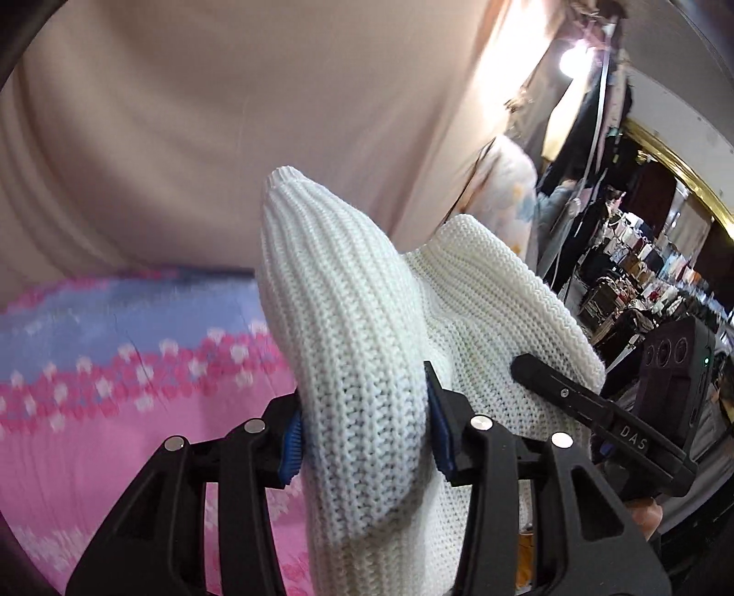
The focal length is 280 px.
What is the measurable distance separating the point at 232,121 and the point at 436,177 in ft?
1.72

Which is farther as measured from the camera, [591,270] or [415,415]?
[591,270]

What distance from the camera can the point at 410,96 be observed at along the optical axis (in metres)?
0.48

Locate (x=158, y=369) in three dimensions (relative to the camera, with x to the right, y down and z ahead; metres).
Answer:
(-0.366, 0.121, 0.389)

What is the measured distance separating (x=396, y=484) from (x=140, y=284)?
691 millimetres

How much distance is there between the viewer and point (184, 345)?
0.45 metres

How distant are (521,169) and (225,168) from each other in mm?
774

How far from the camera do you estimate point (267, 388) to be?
1.534ft

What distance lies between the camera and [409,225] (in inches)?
29.60

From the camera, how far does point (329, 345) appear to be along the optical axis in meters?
0.10

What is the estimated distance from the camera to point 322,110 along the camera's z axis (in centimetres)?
42.0

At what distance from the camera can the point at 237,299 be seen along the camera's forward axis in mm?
581

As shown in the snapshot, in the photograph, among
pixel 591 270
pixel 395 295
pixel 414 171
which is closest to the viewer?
pixel 395 295

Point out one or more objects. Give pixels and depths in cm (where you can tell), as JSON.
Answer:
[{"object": "light floral quilt", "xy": [509, 201], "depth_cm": 70.2}, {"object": "white chunky-knit garment", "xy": [348, 330], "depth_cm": 9.6}, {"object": "bright lamp", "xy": [571, 59]}]

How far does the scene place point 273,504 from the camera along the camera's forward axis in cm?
31.9

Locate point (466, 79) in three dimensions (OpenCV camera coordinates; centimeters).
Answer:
(25.0, -54.8, 50.6)

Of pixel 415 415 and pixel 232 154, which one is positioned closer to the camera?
pixel 415 415

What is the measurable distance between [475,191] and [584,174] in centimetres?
39.5
